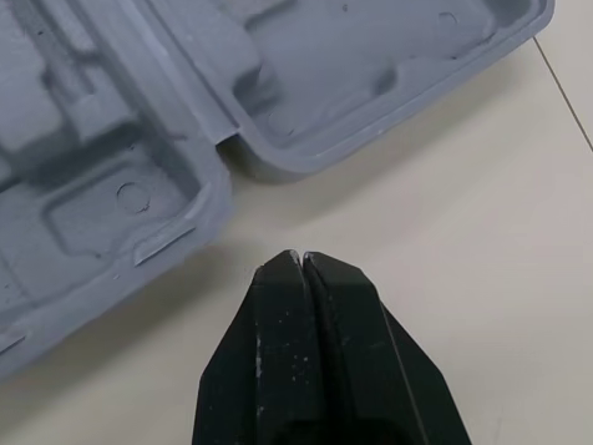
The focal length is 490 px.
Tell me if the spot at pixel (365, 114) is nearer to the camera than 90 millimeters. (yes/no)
no
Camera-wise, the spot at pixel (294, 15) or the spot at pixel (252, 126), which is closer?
the spot at pixel (252, 126)
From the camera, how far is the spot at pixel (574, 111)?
184 millimeters
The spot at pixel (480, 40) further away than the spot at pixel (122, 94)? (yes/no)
yes
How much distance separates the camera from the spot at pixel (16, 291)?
108 millimeters
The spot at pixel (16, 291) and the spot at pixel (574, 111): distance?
192 millimeters
